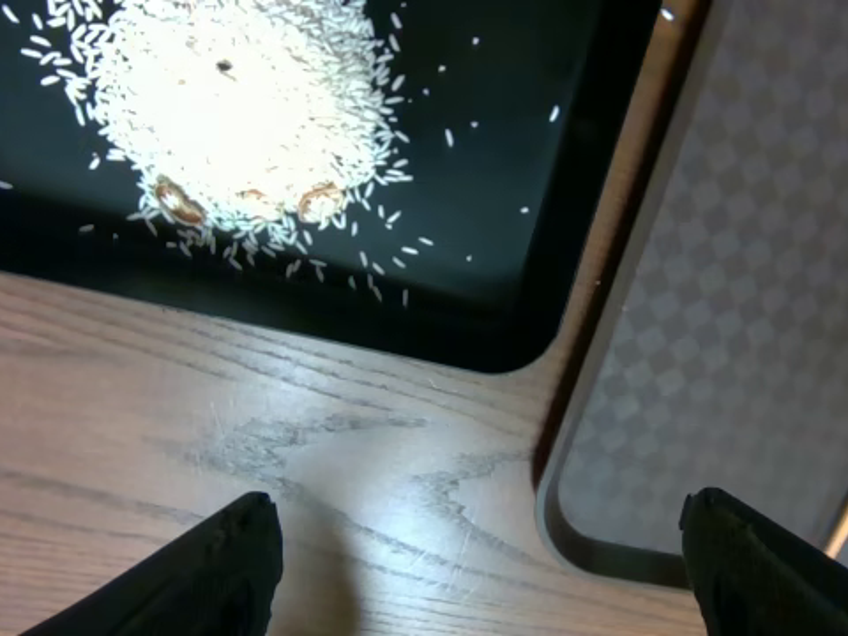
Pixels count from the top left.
Q1. Tell me how the hand must move, in its own frame, to be at the black tray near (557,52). Answer in cm. No need to be exact.
A1. 3 right, 7 up and 18 forward

